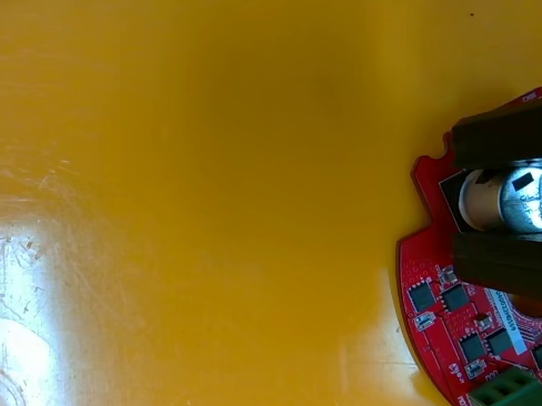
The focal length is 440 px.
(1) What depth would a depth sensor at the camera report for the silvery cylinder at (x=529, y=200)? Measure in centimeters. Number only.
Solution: 9.3
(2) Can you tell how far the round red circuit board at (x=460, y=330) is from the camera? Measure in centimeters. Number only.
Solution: 11.2
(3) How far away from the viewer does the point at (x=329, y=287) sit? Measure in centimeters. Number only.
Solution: 10.3
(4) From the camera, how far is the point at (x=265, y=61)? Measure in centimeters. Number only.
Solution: 10.0
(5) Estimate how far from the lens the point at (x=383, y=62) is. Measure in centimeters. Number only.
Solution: 10.9
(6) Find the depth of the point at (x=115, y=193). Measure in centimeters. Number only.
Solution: 8.9
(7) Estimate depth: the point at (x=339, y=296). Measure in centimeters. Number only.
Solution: 10.4
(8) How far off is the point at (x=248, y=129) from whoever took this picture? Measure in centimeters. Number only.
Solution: 9.8
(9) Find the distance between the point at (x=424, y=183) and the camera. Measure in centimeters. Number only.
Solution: 11.0
